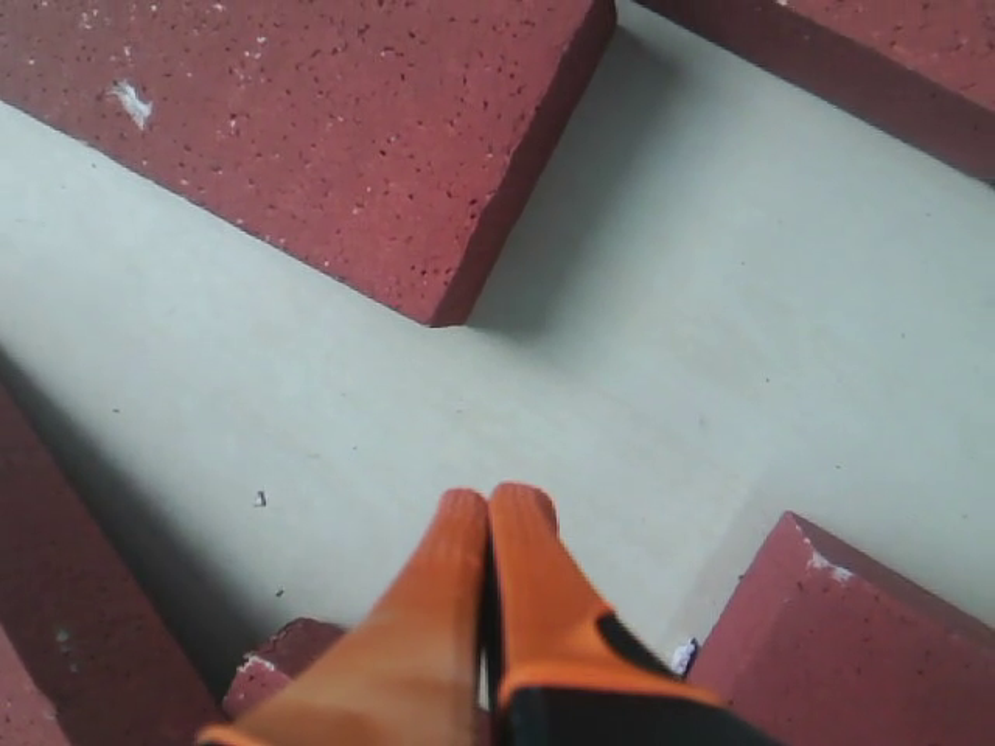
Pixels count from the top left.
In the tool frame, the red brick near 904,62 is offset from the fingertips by 4.3in to the right, 2.7in up and 4.4in forward.
